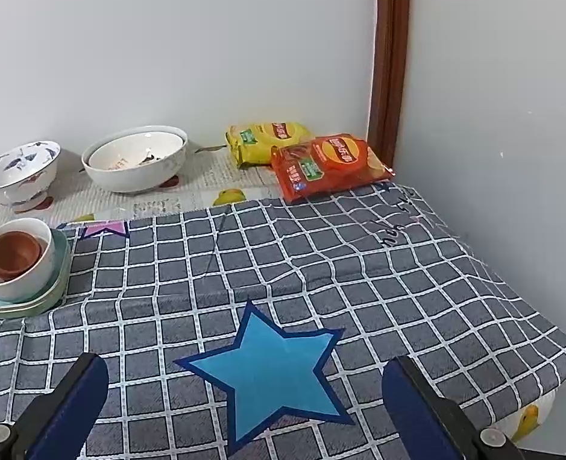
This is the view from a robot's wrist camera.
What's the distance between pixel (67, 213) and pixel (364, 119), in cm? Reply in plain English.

The estimated distance from pixel (364, 119) to pixel (67, 213) is 68 cm.

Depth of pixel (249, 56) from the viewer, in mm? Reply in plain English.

In camera coordinates, pixel (249, 56) has a depth of 692 mm.

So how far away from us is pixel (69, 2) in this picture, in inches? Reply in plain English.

Pixel (69, 2) is at a depth of 20 in.

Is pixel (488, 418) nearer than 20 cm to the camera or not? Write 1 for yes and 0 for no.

0

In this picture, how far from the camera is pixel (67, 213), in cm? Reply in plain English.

The estimated depth of pixel (67, 213) from the camera is 56 cm.

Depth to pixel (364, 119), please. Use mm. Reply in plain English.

Pixel (364, 119) lies at roughly 848 mm from the camera.

